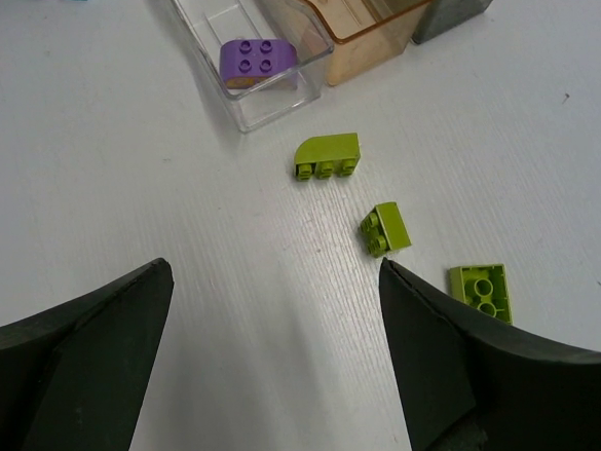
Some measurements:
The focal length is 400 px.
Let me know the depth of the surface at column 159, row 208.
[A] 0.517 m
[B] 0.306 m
[B]

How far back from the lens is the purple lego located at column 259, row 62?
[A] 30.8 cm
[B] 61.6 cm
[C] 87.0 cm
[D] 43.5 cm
[A]

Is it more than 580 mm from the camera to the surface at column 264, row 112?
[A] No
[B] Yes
[A]

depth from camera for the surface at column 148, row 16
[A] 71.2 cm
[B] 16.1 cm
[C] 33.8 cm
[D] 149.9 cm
[C]

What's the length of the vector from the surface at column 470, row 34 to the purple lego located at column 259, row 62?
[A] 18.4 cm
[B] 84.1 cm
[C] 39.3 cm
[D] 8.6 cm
[A]

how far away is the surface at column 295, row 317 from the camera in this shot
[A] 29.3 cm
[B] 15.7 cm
[A]

